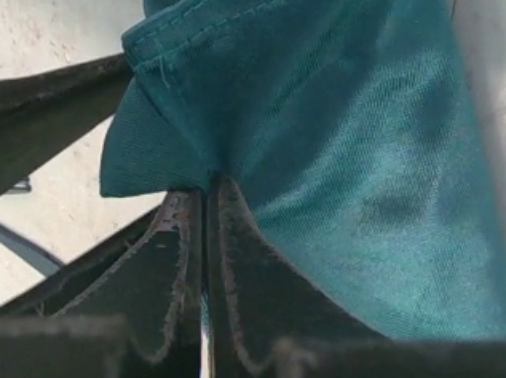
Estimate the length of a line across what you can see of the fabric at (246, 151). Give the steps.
True size ≈ 8.0 cm
Edge pixels: (103, 186), (467, 99)
Apparent size = sqrt((467 - 103)^2 + (186 - 99)^2) = 374 px
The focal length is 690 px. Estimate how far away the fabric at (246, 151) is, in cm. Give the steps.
Depth = focal length * true size / apparent size = 690 * 8.0 / 374 = 14.8 cm
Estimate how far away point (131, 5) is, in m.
0.211
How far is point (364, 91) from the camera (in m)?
0.141
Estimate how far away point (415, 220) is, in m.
0.154
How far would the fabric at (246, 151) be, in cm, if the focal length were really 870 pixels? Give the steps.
Depth = focal length * true size / apparent size = 870 * 8.0 / 374 = 18.6 cm
